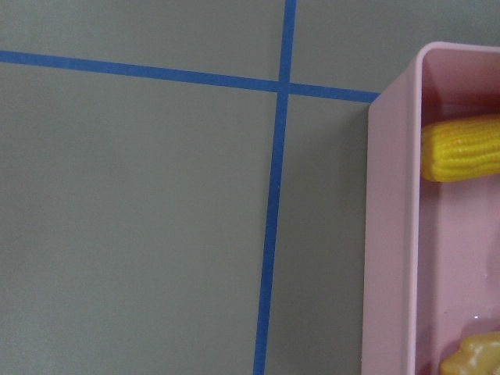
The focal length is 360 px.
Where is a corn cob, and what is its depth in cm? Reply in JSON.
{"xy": [461, 148], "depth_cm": 28.3}
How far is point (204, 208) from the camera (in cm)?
32.0
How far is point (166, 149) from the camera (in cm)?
31.9
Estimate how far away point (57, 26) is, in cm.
31.5
